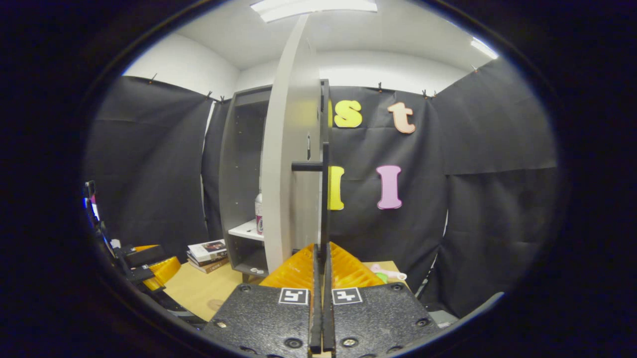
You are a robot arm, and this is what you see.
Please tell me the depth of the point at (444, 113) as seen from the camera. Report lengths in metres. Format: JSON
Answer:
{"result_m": 0.716}
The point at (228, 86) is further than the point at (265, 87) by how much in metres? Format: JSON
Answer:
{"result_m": 0.784}
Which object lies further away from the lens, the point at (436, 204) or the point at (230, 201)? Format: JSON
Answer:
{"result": "point at (436, 204)"}
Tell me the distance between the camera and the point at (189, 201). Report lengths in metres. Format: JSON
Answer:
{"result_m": 0.884}
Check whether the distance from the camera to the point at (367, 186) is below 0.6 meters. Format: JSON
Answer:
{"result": false}
